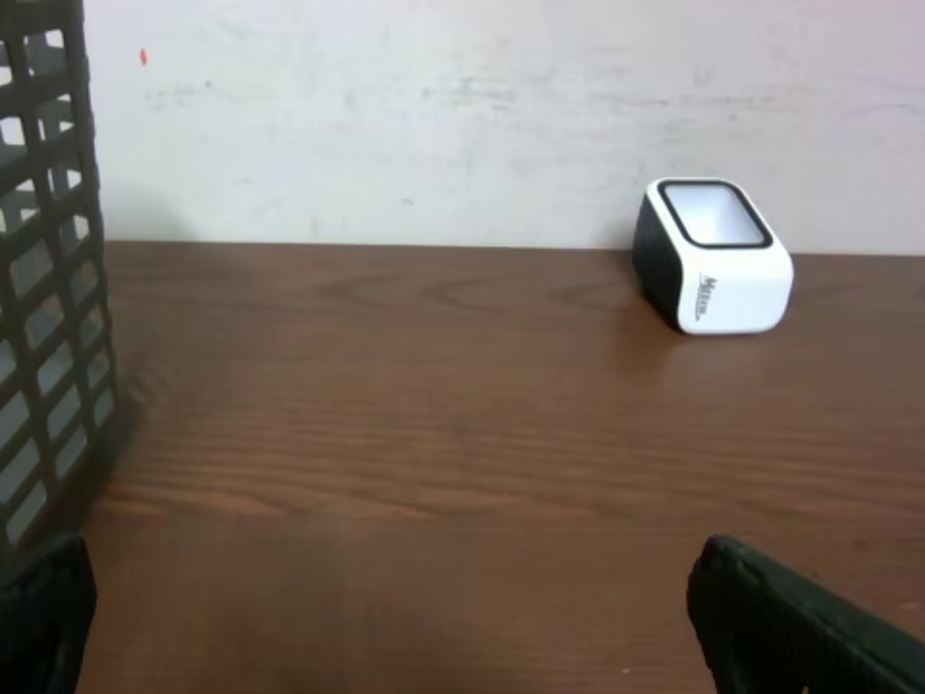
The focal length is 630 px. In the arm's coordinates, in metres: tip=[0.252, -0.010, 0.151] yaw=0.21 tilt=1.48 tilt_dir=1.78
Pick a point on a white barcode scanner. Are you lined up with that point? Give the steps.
White barcode scanner: at (713, 263)
Where the gripper would land if lowered straight down: below the image
Gap right in the image ≈ 0.237 m
Gap up in the image ≈ 0.354 m
Image right, in the arm's axes = (cos(yaw), sin(yaw)) = (cos(0.21), sin(0.21)) = (0.978, 0.208)
Image up, in the arm's axes = (-sin(yaw), cos(yaw)) = (-0.208, 0.978)
Move = gap right · image right + gap up · image up = 0.237 · (0.978, 0.208) + 0.354 · (-0.208, 0.978) = (0.158, 0.396) m
Goal = tip + move = (0.252, -0.010) + (0.158, 0.396) = (0.410, 0.386) m
Distance to move = √(0.158² + 0.396²) = 0.426 m
Lined up (within 0.02 m)? 0.426 ≥ 0.02, so no
